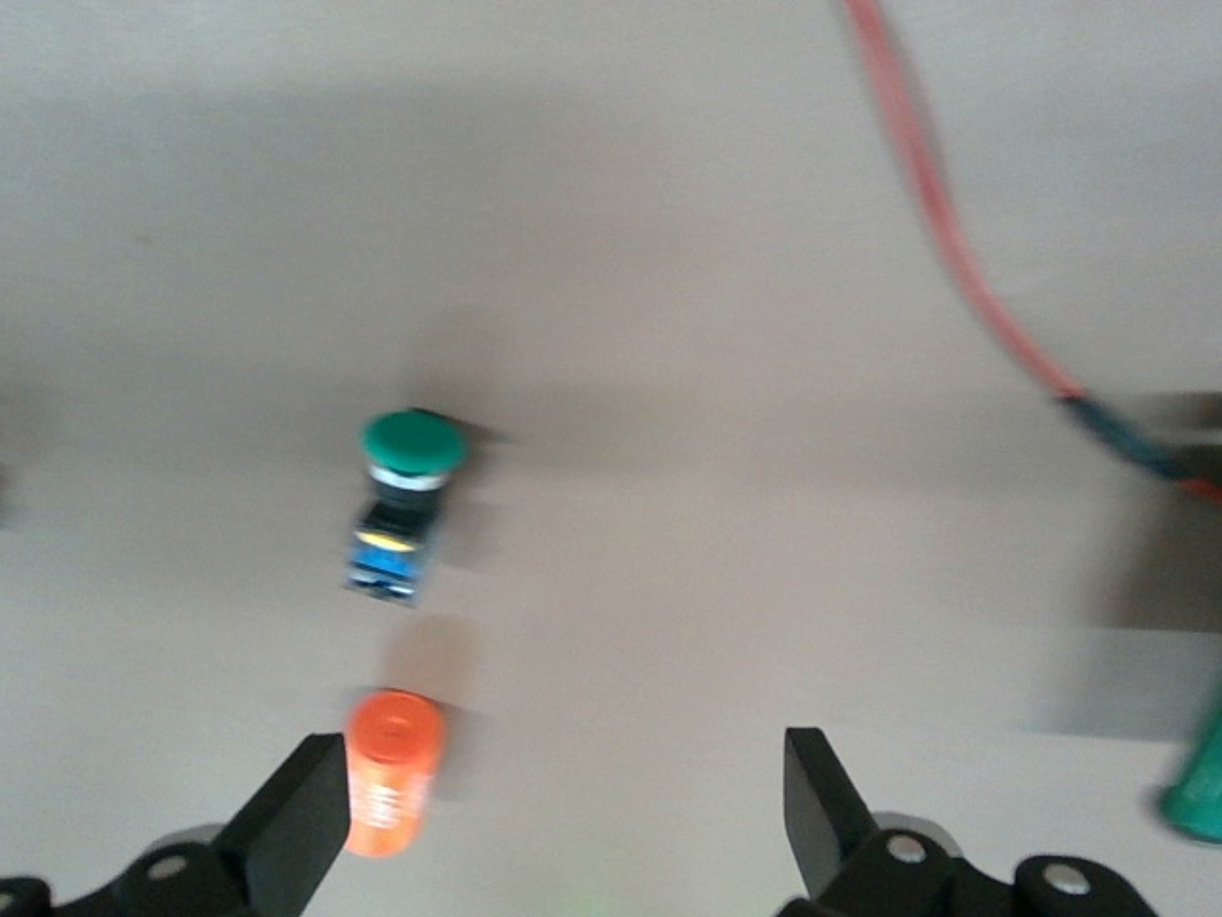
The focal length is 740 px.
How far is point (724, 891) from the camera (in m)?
0.459
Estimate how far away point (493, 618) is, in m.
0.361
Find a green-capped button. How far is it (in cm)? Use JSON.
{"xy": [405, 440], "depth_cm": 29.0}
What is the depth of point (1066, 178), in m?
0.243
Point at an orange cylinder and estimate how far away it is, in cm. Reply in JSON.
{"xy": [396, 726], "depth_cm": 37.4}
